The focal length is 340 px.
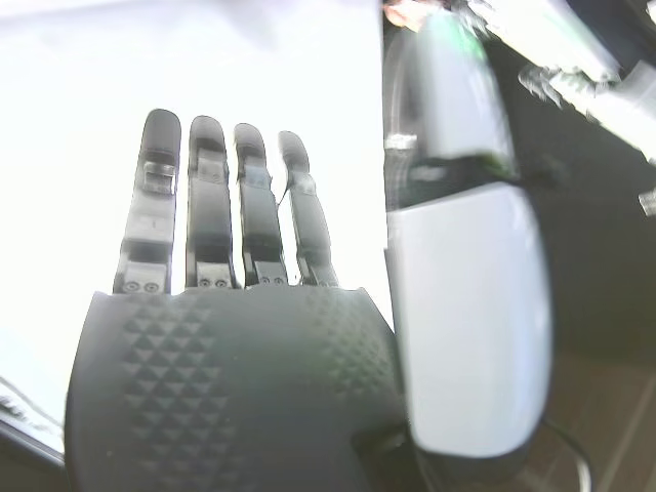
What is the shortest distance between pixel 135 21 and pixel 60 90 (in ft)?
0.36

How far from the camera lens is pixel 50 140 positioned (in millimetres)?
344

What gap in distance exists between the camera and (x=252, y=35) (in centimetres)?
43.6

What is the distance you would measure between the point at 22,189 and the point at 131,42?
7.64 inches

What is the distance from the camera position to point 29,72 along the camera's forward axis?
320 millimetres

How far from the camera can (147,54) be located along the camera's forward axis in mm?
374

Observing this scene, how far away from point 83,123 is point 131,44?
10.1cm

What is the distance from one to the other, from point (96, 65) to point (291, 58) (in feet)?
0.78

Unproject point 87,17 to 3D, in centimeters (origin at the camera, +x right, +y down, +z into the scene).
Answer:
(-25.3, -25.5, 32.9)

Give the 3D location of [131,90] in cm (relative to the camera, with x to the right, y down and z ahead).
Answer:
(-23.2, -20.2, 37.5)

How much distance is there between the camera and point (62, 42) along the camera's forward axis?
1.069 ft

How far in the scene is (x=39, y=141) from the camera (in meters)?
0.34

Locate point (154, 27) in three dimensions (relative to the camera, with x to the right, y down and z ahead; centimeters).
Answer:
(-20.4, -27.0, 36.8)

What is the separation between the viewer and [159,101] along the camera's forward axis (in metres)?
0.39

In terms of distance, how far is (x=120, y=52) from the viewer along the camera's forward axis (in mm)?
358

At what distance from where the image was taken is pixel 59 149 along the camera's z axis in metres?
0.35

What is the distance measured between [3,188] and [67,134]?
8.2 centimetres

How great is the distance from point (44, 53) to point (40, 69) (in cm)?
1.5
